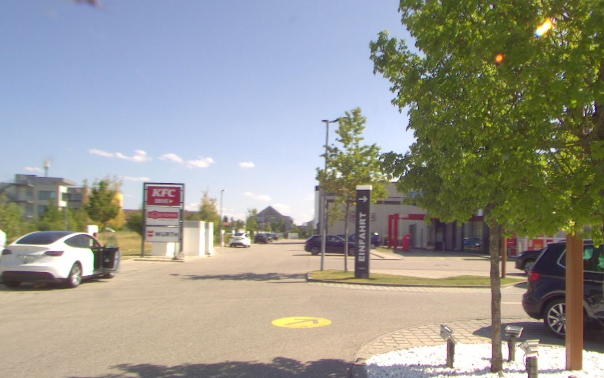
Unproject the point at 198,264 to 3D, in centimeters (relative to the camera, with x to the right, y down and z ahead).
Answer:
(-528, 377, 2381)

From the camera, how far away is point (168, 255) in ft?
96.5

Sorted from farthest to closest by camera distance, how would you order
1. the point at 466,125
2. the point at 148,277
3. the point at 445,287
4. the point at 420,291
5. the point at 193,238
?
the point at 193,238, the point at 148,277, the point at 445,287, the point at 420,291, the point at 466,125

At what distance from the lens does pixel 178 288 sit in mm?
13231

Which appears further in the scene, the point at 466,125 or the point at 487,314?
the point at 487,314

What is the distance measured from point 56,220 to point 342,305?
74.6 metres

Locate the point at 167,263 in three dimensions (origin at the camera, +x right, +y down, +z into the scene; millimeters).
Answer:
(-7076, 3830, 24582)

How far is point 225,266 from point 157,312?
13.1 m

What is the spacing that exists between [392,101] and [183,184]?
25.7 m

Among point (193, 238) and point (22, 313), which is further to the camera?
point (193, 238)

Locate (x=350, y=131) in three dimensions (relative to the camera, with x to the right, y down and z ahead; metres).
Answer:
(1.85, -2.09, 17.57)

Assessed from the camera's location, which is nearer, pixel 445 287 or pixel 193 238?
pixel 445 287

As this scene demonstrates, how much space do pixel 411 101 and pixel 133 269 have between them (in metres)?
19.7

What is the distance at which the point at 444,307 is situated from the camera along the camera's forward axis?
32.8ft

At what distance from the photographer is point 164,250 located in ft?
96.6

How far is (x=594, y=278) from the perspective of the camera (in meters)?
6.51

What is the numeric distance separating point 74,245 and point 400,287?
10.1 meters

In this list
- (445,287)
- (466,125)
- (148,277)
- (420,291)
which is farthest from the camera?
(148,277)

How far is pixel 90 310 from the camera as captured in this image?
9.43m

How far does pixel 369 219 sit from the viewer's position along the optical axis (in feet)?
49.9

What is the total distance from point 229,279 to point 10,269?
20.4 feet

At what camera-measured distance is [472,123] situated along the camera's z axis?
11.2 feet

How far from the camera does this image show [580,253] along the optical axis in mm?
4861
